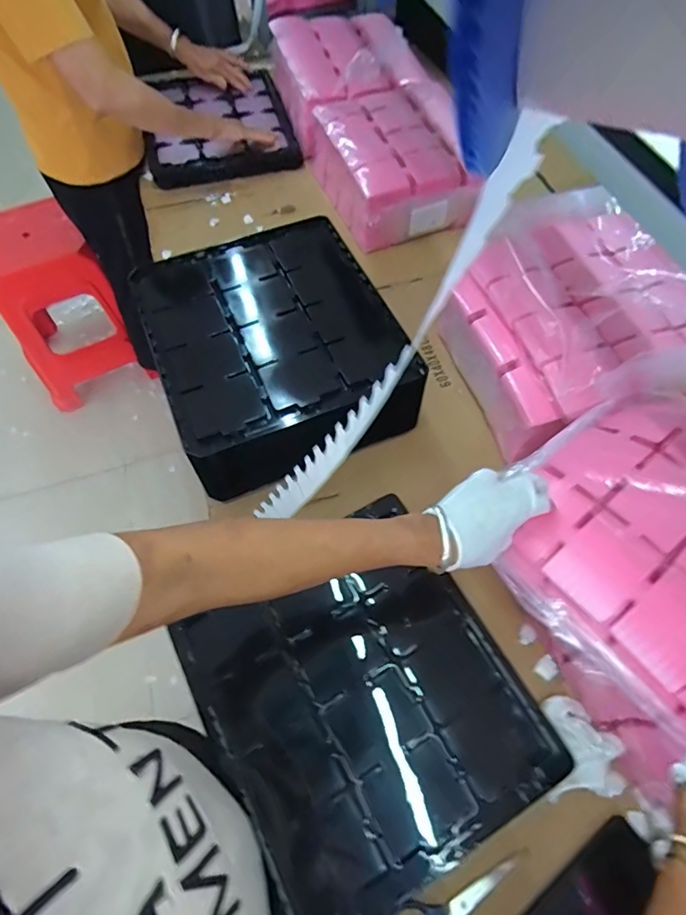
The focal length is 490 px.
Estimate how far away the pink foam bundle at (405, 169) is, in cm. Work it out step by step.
Edges: (340, 100), (426, 234)
Actual span ≈ 33.9 cm
Apparent span = sqrt((426 - 340)^2 + (234 - 100)^2) = 159 px
Depth = focal length * actual span / apparent span = 490 * 33.9 / 159 = 104.5 cm
